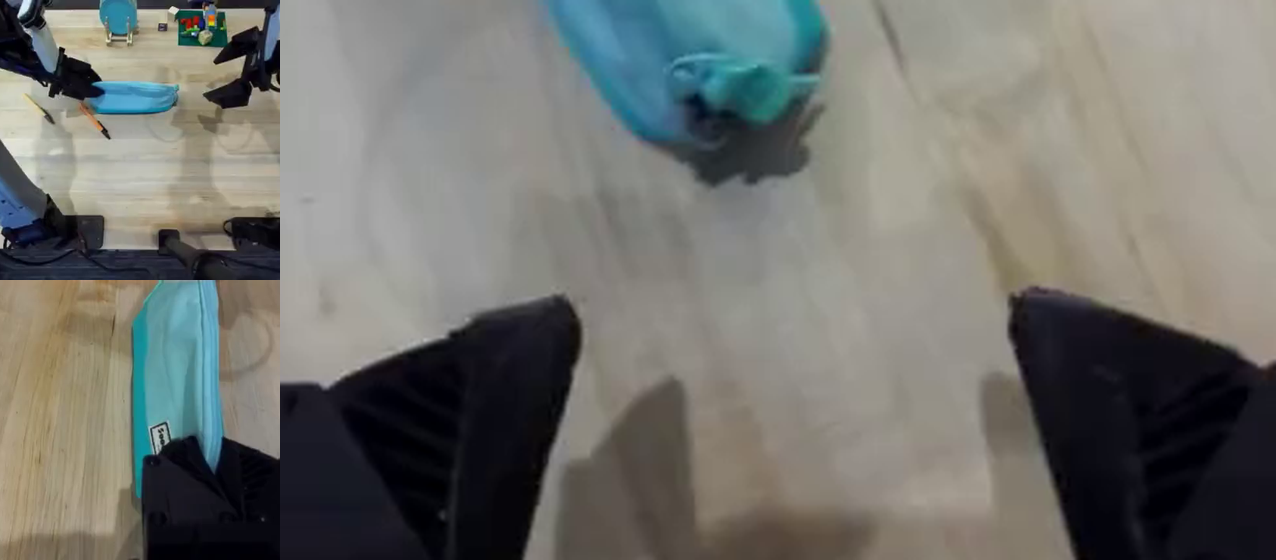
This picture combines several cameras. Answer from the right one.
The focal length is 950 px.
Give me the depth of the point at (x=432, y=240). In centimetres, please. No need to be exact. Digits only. 32
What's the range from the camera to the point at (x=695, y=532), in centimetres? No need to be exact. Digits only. 31
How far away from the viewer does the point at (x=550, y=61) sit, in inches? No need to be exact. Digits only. 13
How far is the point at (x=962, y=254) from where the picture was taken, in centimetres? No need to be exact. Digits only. 32
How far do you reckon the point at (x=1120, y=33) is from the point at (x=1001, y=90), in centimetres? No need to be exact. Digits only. 5
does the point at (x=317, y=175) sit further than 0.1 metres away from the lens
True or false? true
